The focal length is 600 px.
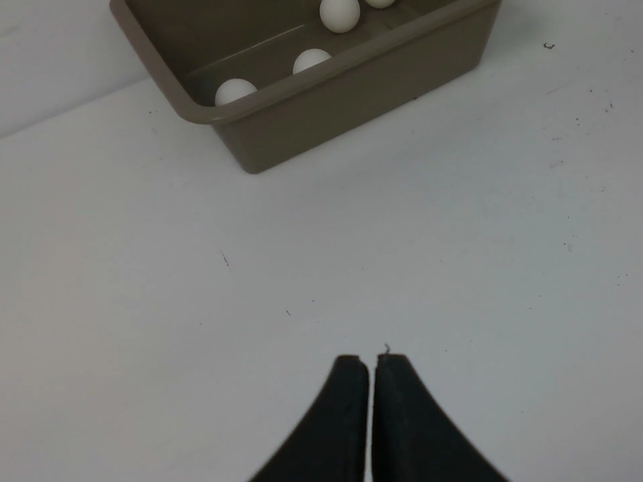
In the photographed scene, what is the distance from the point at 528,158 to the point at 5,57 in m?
0.449

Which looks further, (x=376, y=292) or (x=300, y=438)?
(x=376, y=292)

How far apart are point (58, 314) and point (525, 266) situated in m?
0.328

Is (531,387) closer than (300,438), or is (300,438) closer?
(300,438)

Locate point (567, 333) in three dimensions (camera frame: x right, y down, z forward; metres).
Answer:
(0.155, 0.058, 0.372)

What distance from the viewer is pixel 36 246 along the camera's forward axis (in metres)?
0.487

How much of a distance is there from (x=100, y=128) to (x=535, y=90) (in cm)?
39.2

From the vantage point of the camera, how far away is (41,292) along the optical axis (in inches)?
17.96

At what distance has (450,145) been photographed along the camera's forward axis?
0.493m

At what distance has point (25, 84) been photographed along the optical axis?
0.563m

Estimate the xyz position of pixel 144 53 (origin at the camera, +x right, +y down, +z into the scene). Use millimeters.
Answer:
(-133, -142, 470)

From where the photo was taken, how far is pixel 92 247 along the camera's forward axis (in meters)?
0.477

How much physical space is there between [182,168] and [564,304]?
323 millimetres

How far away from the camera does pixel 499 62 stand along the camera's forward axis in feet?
1.808

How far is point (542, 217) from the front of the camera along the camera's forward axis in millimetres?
432

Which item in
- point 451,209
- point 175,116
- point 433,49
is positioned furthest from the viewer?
point 175,116

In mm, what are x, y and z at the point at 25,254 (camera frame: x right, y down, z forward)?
(-227, 10, 483)

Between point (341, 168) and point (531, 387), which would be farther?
point (341, 168)

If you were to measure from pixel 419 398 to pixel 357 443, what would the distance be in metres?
0.016

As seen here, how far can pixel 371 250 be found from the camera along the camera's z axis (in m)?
0.436

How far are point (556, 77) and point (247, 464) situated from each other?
410 mm

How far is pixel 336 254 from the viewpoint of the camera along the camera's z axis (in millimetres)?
438

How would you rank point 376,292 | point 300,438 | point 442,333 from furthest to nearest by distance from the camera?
1. point 376,292
2. point 442,333
3. point 300,438
